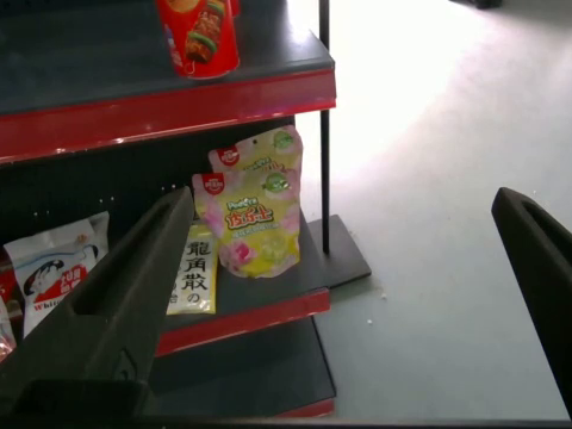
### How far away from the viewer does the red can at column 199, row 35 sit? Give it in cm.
35.6 cm

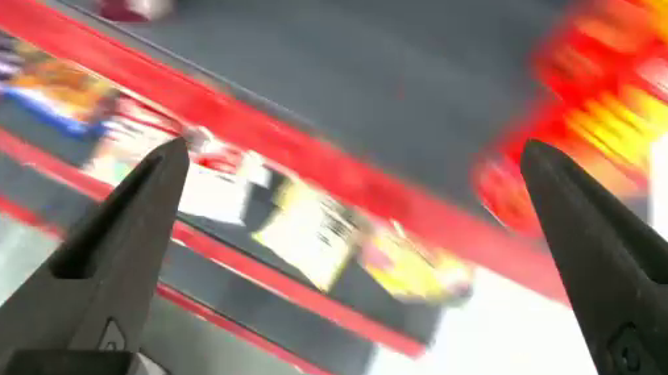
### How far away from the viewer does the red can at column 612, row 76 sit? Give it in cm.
21.6 cm

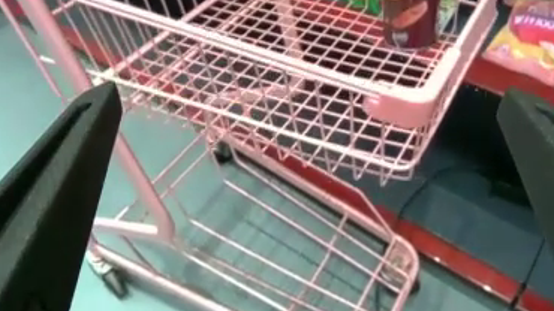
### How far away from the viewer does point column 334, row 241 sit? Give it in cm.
106.4 cm

